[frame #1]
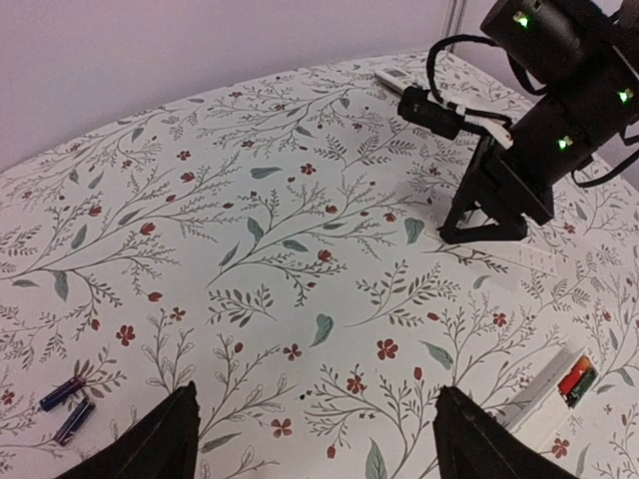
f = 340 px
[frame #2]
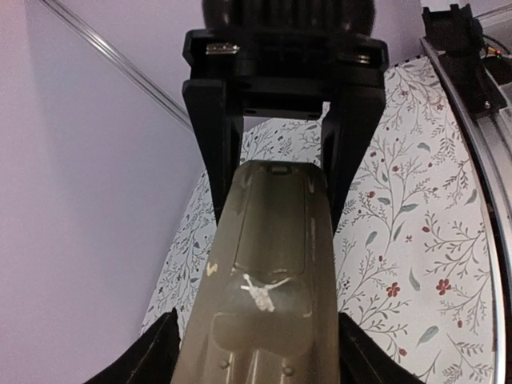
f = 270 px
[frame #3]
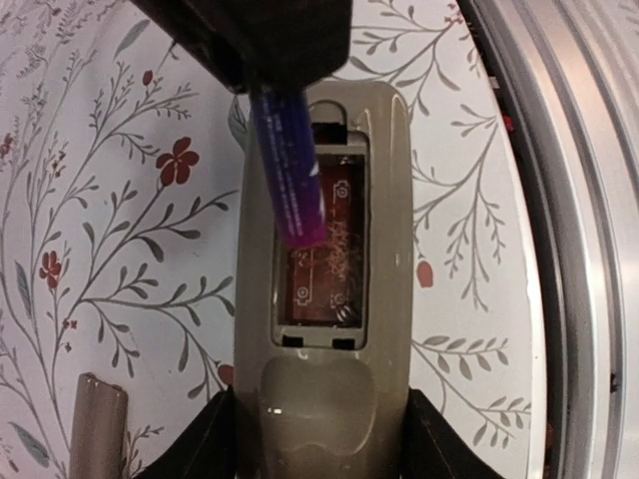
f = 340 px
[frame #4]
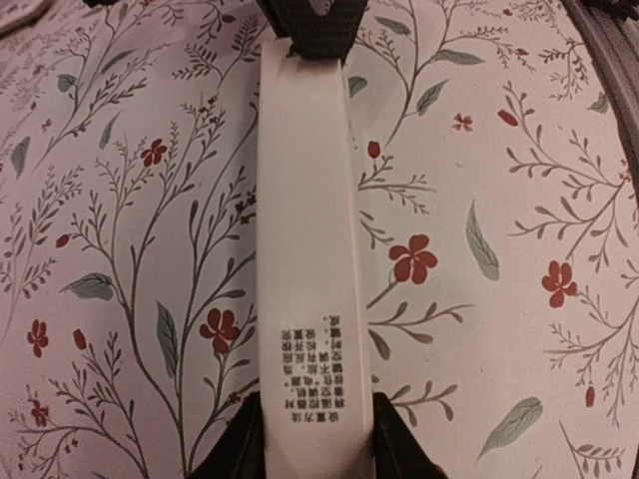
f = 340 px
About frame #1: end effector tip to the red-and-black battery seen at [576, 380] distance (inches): 9.2
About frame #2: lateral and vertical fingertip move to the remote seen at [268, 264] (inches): right: 0.2 and up: 1.1
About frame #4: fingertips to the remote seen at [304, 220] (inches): 2.2
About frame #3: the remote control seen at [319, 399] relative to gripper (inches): right: 0.0, up: 0.7 and back: 0.4
